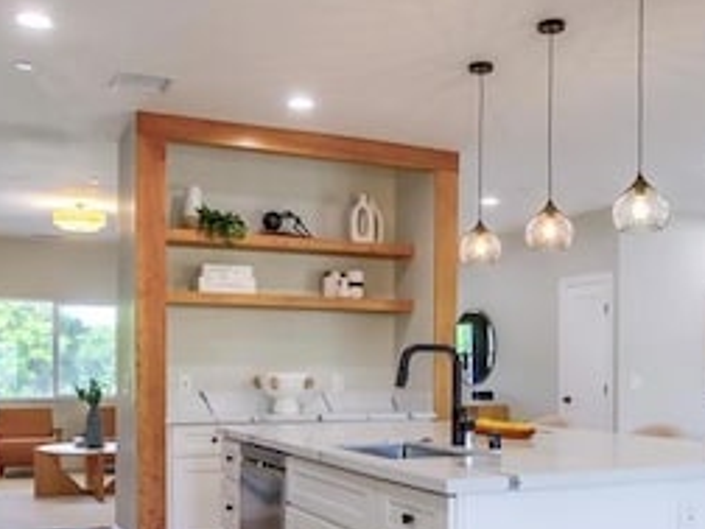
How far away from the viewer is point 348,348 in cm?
622

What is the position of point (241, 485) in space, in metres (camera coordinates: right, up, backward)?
(-0.50, -1.02, -3.93)

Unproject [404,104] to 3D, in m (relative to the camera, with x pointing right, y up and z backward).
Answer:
(0.31, 0.91, -5.23)

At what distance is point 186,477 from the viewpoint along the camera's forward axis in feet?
17.4

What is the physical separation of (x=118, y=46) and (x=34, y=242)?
7.04 metres

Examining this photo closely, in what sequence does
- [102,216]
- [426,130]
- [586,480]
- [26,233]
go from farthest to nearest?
[26,233]
[102,216]
[426,130]
[586,480]

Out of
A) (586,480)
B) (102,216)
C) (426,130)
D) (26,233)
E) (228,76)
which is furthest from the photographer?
(26,233)

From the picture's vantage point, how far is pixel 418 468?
2.46 metres

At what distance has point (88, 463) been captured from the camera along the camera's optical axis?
25.5 feet

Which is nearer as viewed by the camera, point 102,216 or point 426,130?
point 426,130

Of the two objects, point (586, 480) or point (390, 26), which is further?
point (390, 26)

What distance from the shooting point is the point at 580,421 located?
28.3 feet

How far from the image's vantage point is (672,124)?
5584mm

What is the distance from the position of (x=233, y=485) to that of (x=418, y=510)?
1.94 metres

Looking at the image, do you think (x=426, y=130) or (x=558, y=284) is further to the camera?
(x=558, y=284)

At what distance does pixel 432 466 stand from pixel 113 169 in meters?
5.32

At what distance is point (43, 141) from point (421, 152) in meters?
2.62

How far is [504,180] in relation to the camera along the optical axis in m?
7.31

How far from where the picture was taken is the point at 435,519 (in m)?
2.33

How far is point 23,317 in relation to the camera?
35.1ft

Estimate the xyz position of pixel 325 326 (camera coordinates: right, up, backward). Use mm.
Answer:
(-180, -450, -6177)

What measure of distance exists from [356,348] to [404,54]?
2.46 meters

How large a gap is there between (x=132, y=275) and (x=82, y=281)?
586 cm
